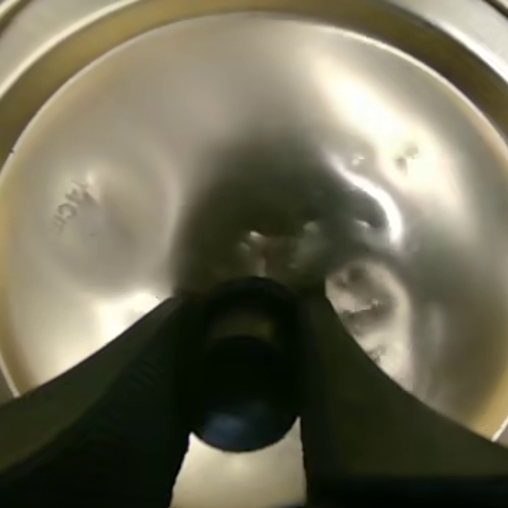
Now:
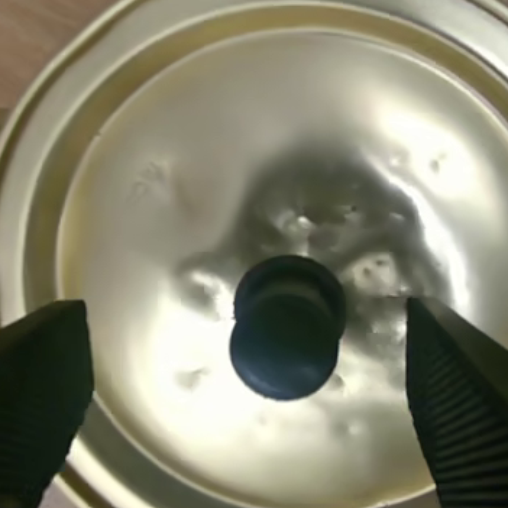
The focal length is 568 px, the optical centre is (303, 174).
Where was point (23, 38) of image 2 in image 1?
hidden
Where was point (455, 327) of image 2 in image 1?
on the gripper
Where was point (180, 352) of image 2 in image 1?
hidden
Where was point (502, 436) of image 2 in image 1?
on the gripper
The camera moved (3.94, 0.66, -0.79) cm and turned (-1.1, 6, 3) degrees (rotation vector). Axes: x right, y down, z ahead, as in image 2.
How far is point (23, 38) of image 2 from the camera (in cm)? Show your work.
In image 1: hidden, so can't triangulate
Depth by eye: about 21.4 cm
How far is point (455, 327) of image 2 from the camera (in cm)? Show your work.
In image 1: it moves with the camera, so can't triangulate
Depth by eye: about 10.2 cm
